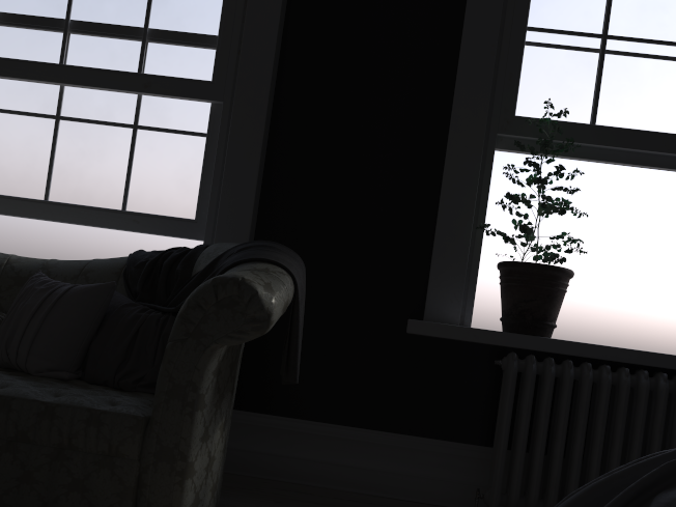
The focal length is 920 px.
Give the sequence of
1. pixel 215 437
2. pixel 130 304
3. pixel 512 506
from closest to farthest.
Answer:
pixel 215 437 < pixel 130 304 < pixel 512 506

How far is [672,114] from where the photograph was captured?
465 cm

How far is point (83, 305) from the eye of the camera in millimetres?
3793

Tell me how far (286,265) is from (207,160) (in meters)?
1.54

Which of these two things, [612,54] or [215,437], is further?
[612,54]

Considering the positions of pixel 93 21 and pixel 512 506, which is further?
pixel 93 21

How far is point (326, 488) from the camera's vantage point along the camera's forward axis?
182 inches

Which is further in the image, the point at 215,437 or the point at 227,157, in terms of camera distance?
the point at 227,157

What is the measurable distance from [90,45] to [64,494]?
8.83ft

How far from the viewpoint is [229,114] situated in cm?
482

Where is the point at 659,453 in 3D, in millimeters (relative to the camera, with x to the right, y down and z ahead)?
(784, 487, 2217)

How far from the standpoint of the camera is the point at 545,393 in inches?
168

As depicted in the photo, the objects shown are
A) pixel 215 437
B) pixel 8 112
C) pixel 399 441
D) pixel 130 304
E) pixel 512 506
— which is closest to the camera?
pixel 215 437

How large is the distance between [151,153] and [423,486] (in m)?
2.24

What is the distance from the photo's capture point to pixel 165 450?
10.1ft

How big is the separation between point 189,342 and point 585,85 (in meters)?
2.62

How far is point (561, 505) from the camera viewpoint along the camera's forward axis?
209 centimetres

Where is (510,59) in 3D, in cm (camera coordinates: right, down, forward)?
(87, -97, 472)

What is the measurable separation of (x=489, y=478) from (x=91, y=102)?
9.34 ft

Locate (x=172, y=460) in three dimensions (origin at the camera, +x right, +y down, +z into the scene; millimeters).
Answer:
(-563, 705, 3081)

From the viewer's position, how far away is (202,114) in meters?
4.90

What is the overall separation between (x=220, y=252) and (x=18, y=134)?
1711 millimetres

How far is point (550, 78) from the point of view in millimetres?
4720
